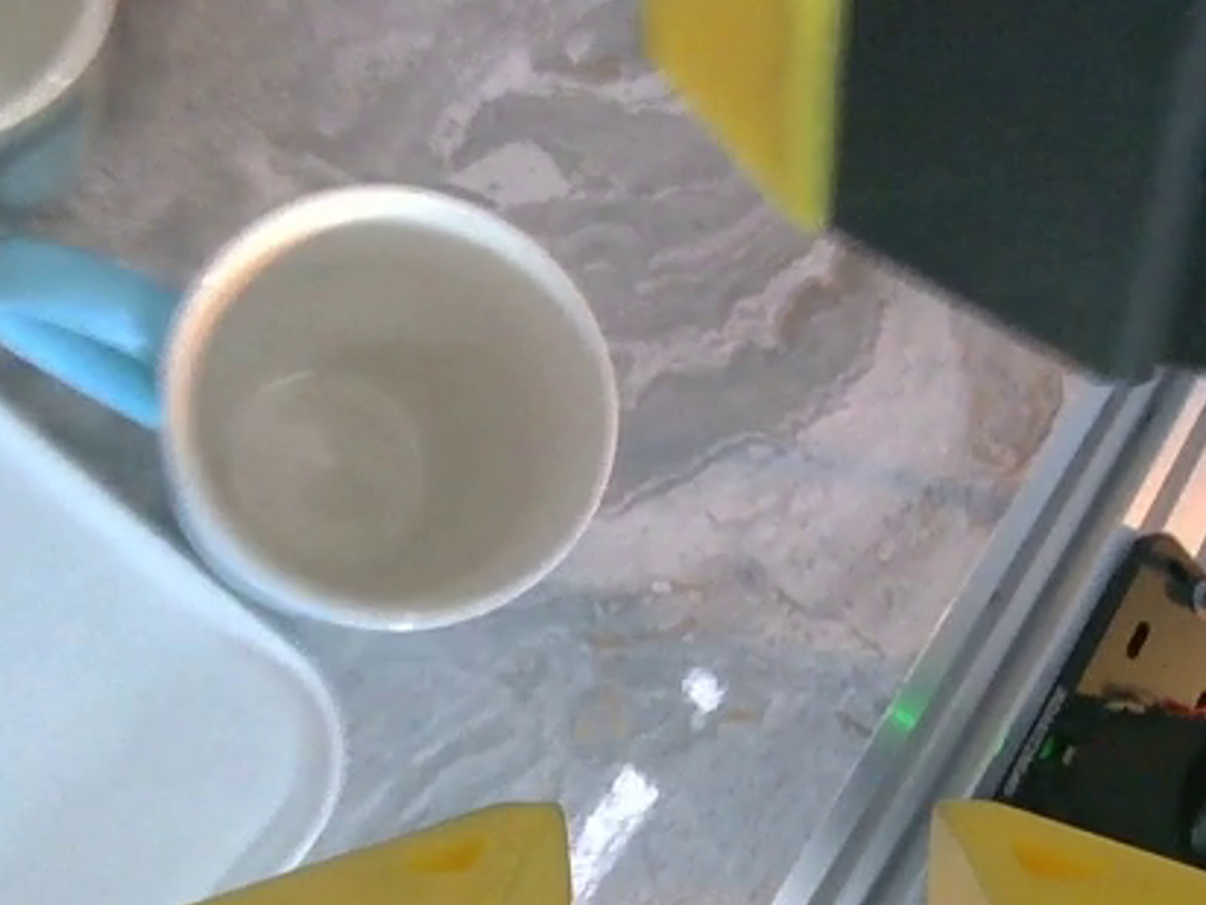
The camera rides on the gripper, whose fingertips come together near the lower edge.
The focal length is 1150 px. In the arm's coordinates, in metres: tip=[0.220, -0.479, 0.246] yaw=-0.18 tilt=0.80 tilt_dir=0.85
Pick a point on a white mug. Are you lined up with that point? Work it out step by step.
White mug: at (376, 390)
Where the gripper would land if lowered vertically: (328, 747)
Gap right in the image: about 0.006 m
Gap up in the image: about 0.094 m
Image right, in the arm's axes = (cos(yaw), sin(yaw)) = (cos(-0.18), sin(-0.18)) = (0.984, -0.179)
Image up, in the arm's axes = (-sin(yaw), cos(yaw)) = (0.179, 0.984)
Move = gap right * image right + gap up * image up = 0.006 * (0.984, -0.179) + 0.094 * (0.179, 0.984) = (0.023, 0.091) m
New position = tip + move = (0.220, -0.479) + (0.023, 0.091) = (0.243, -0.388) m
Distance to move = sqrt(0.023^2 + 0.091^2) = 0.094 m
Lined up (within 0.02 m)? 0.094 >= 0.02, so no
